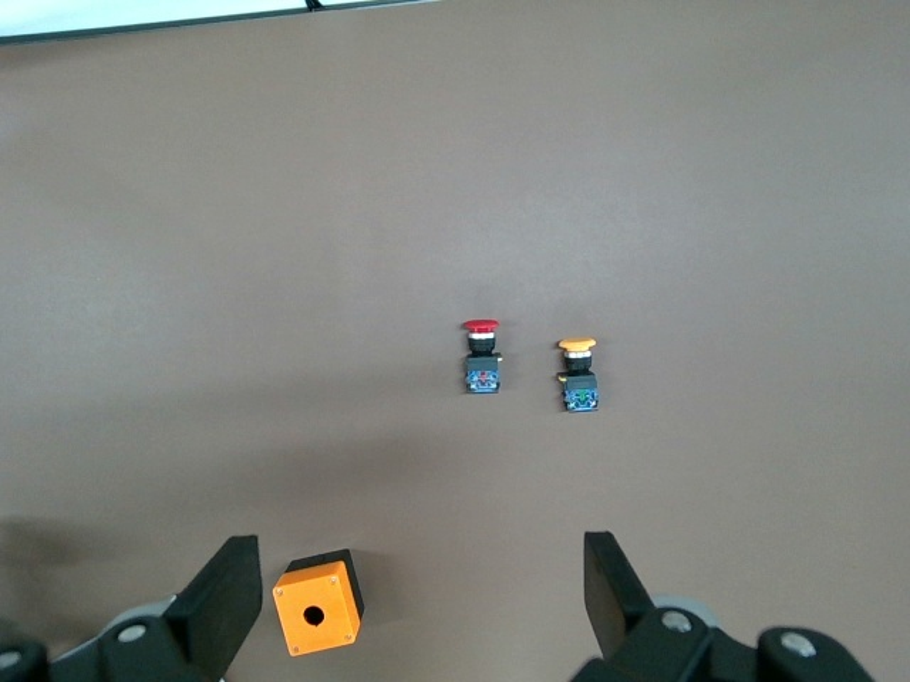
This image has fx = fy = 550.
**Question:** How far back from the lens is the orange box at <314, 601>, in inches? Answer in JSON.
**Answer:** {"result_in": 22.6}

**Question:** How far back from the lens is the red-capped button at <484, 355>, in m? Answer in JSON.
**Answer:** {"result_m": 0.596}

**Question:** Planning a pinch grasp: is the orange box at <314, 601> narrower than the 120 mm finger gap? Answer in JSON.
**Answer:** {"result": true}

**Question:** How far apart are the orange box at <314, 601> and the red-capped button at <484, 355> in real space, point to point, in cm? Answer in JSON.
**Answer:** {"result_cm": 31.4}

